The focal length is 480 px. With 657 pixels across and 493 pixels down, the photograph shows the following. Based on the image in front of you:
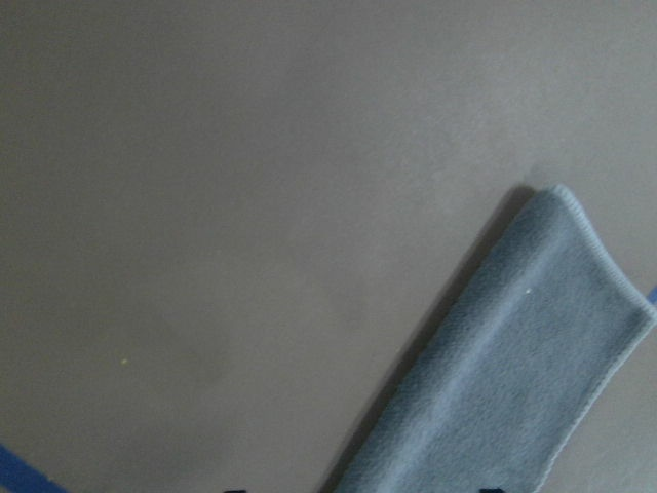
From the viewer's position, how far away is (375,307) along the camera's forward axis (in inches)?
8.66

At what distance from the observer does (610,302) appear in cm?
28.3

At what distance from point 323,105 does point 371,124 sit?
2.3cm

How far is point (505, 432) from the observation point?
10.28 inches

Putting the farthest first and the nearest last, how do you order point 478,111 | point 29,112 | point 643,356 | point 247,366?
1. point 643,356
2. point 478,111
3. point 247,366
4. point 29,112

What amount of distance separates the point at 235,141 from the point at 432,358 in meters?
0.139

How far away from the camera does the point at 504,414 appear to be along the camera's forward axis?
259 millimetres

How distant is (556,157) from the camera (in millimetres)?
250

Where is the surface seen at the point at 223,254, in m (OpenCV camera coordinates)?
(-0.041, 0.002, 0.186)

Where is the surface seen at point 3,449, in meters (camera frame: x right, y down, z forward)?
(-0.114, 0.070, 0.165)

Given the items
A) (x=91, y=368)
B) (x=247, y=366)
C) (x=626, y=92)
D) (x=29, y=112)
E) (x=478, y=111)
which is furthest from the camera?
(x=626, y=92)

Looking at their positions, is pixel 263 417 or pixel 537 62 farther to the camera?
pixel 537 62

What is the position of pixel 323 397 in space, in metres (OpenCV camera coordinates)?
(-0.002, 0.068, 0.216)

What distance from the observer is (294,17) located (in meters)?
0.181

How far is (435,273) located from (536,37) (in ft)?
0.410

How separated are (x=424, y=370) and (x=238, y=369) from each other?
0.093 m

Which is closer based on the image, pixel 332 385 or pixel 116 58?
pixel 116 58

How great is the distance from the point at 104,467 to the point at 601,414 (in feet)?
0.937

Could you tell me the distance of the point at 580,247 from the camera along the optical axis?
0.869ft

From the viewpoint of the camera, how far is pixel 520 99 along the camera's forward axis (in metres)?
0.234

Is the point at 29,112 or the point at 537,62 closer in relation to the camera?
the point at 29,112

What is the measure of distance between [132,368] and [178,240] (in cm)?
5.1

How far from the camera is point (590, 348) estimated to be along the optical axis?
11.05 inches
